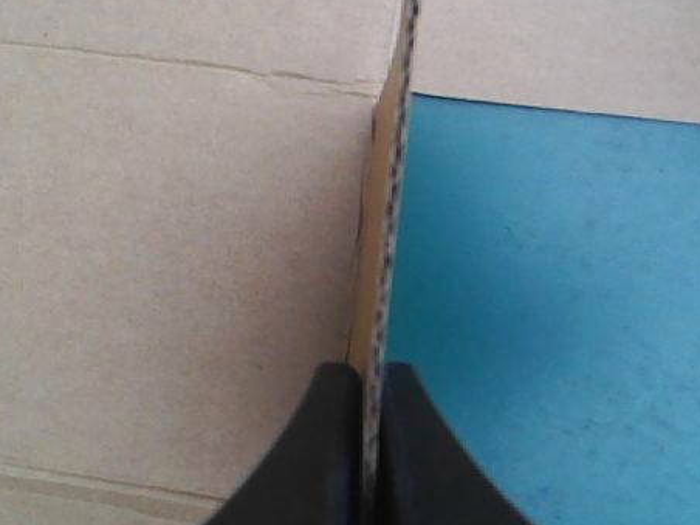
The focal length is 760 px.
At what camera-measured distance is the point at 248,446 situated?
0.617 feet

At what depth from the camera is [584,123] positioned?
17.3 cm

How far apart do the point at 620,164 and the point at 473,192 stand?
0.034 m

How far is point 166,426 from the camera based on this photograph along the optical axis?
0.622ft

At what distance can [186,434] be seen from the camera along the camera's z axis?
7.45 inches

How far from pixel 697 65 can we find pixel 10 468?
18.8 centimetres

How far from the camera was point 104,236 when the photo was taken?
18.5 cm

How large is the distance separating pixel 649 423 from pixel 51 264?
0.479 ft

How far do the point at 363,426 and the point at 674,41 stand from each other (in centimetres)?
11.9

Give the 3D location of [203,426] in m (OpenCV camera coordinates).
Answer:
(-0.035, 0.040, 0.189)

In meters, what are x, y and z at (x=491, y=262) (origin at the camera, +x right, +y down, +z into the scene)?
(0.033, 0.000, 0.178)

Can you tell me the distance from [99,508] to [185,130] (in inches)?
3.74

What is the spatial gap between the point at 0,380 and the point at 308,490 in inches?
5.31

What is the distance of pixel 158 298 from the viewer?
186 millimetres

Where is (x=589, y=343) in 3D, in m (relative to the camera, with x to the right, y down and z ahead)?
(0.055, 0.019, 0.179)

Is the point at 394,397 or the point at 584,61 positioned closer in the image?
the point at 394,397

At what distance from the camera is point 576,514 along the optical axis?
0.603 feet

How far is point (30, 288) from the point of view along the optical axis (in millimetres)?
188

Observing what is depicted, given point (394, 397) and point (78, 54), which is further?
point (78, 54)

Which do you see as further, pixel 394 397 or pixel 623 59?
pixel 623 59

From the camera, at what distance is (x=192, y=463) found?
190 millimetres
